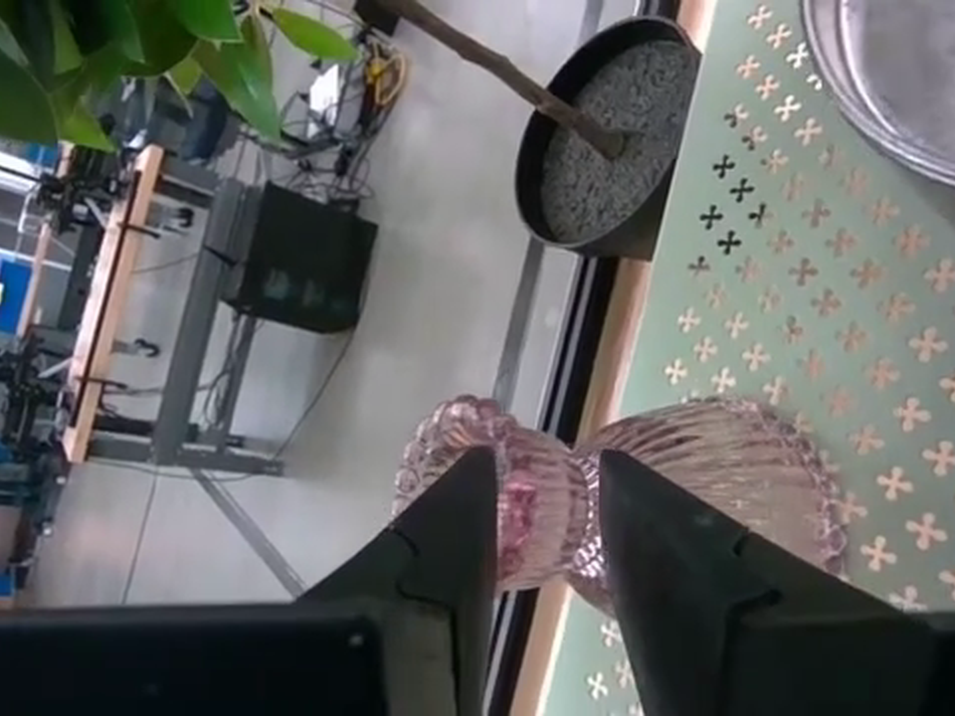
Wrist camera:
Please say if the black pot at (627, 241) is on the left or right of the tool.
It's right for the black pot at (627, 241).
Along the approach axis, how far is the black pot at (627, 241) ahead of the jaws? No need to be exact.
22cm in the pointing direction.
